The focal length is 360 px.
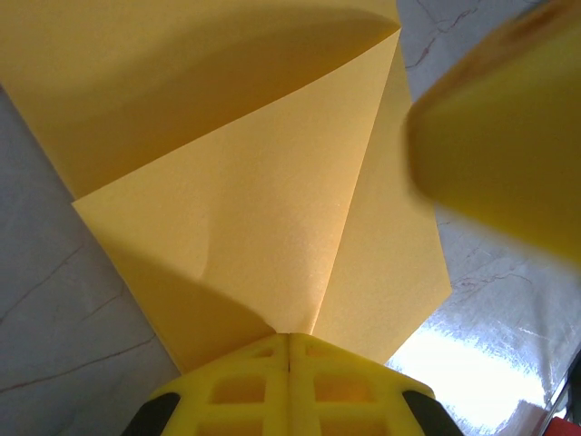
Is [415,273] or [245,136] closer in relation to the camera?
[245,136]

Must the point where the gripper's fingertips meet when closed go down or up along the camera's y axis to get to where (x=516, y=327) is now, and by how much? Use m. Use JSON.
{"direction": "down", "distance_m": 0.021}

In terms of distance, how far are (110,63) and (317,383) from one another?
0.071 metres

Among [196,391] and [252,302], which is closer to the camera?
[196,391]

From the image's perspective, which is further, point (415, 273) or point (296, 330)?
point (415, 273)

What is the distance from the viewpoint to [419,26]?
0.108m

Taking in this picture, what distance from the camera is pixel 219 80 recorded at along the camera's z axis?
0.074m

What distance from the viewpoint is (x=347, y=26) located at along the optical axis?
91 mm

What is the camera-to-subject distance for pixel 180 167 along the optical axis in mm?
72

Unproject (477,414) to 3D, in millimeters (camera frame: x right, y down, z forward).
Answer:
(95, 96, 174)

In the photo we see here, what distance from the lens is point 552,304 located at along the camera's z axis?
0.212m

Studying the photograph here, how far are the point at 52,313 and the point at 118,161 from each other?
3.0 centimetres

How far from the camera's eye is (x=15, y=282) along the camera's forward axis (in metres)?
0.060

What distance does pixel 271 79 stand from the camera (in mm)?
81

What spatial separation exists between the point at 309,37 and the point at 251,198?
41mm

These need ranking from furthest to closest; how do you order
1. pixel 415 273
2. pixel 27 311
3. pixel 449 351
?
1. pixel 449 351
2. pixel 415 273
3. pixel 27 311

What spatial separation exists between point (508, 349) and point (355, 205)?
147 millimetres

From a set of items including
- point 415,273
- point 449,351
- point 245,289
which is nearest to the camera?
point 245,289

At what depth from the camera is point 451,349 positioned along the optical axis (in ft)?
0.489

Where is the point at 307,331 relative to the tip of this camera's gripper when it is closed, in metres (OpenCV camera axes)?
(0.005, -0.004, 0.005)

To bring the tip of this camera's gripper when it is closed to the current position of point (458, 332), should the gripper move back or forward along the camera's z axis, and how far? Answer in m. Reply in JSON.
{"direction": "forward", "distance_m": 0.058}

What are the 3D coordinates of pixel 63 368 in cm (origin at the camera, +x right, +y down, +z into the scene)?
(-4.1, 2.8, 6.6)

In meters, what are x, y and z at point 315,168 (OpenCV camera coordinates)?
(0.008, -0.013, 0.089)

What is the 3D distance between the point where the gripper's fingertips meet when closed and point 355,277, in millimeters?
30

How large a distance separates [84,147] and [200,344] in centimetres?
4.7

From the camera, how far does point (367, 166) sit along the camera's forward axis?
0.327 feet

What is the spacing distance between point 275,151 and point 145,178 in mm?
30
